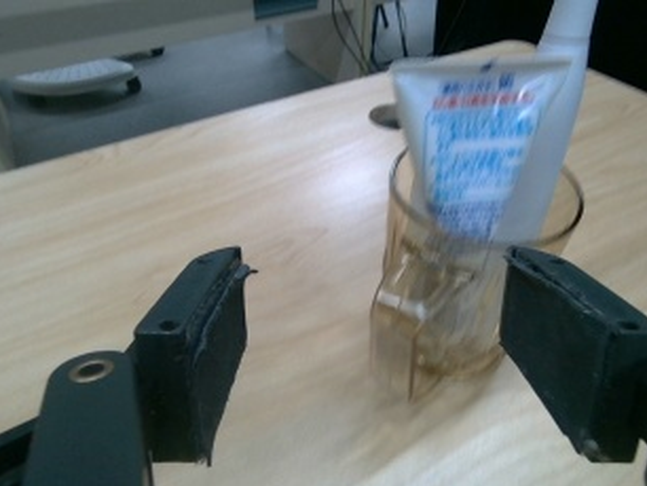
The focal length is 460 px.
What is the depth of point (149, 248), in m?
0.305
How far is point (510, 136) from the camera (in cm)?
15.5
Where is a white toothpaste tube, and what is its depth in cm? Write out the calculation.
Pixel: (472, 104)
Endpoints: (480, 62), (490, 237)
Size in pixels = √((490 - 480)² + (237 - 62)²) = 175 px
True size ≈ 6.1 cm
Distance = focal length · true size / size in pixels = 460 · 6.1 / 175 = 16.0 cm
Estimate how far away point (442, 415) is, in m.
0.223
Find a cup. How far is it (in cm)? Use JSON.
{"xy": [438, 294], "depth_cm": 17.9}
